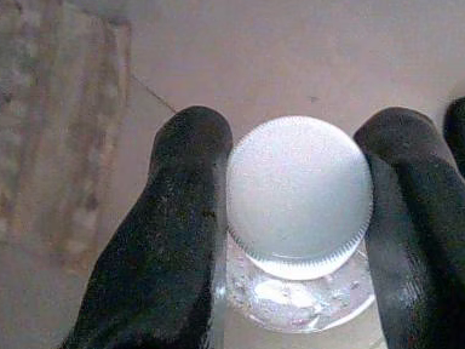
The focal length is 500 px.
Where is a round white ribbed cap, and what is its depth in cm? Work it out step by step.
Pixel: (299, 195)
Endpoints: (299, 116), (299, 279)
Span in the image = 279 − 116 = 163 px
Actual span ≈ 3.0 cm
Distance from the camera = focal length × actual span ÷ span in the image = 500 × 3.0 ÷ 163 = 9.2 cm
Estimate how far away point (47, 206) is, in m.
0.791
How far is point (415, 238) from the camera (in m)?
0.069
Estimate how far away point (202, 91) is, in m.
0.698
